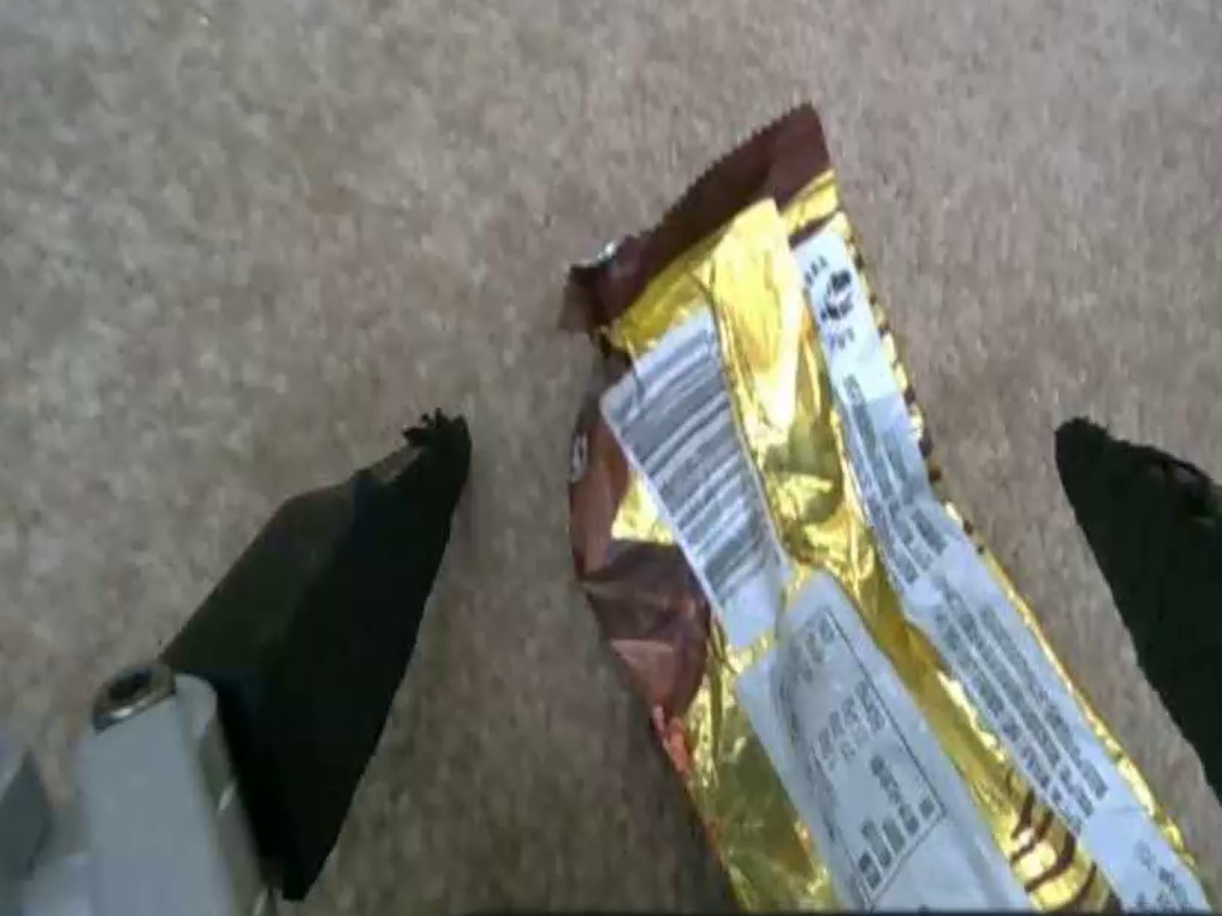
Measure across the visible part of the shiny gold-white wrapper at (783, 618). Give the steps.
Physical size ≈ 7.2 cm
Opposite edges: (638, 693), (971, 523)
Size in the image = √((971 − 638)² + (693 − 523)²) = 374 px
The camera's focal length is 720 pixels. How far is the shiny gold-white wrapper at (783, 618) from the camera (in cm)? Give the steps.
Depth = focal length × physical size ÷ size in the image = 720 × 7.2 ÷ 374 = 13.9 cm
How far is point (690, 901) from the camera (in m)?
0.120
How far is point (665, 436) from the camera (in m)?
0.129
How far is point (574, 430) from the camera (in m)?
0.139
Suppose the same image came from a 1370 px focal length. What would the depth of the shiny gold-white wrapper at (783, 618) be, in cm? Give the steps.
Depth = focal length × physical size ÷ size in the image = 1370 × 7.2 ÷ 374 = 26.4 cm
